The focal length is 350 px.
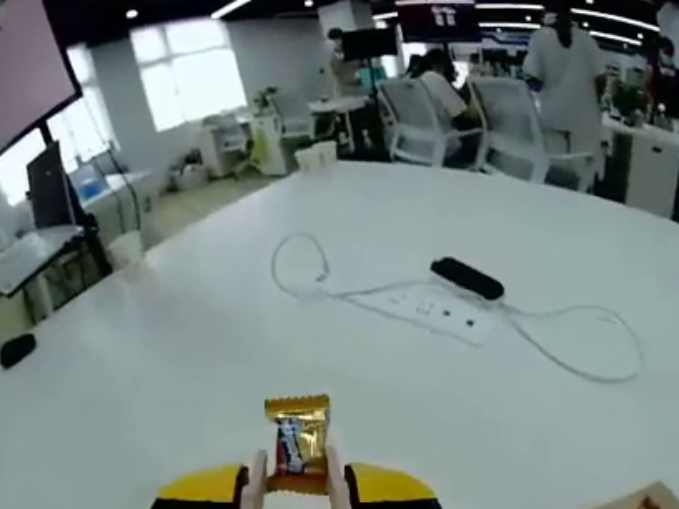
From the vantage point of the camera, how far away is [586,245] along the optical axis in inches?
20.17

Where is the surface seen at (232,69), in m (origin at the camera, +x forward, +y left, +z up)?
(4.804, 1.558, 2.966)

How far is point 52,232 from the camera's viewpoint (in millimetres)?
754

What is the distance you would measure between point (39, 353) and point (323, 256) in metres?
0.57

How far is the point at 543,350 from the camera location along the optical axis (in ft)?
1.11

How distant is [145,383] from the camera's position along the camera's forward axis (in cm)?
37.5

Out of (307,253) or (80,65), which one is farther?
(80,65)

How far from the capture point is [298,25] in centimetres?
537.1

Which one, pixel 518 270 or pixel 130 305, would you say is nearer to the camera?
pixel 518 270

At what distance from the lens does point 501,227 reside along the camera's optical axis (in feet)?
1.98

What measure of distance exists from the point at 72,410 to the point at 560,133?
89.46 inches

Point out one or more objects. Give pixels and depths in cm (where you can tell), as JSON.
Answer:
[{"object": "white table", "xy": [258, 340], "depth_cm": 42.4}, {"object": "small gold-wrapped candy", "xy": [295, 438], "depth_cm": 12.7}, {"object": "cable", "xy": [510, 316]}, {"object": "black remote", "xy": [466, 278], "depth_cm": 45.3}]

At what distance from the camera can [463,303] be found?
431 millimetres

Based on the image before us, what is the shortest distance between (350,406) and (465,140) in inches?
74.96

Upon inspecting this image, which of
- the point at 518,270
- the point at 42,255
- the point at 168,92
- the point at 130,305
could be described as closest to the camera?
the point at 518,270

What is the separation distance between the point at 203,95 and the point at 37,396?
517.8cm

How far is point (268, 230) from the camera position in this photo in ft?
2.40

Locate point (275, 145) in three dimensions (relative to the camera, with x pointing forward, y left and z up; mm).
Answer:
(3833, 694, 1252)
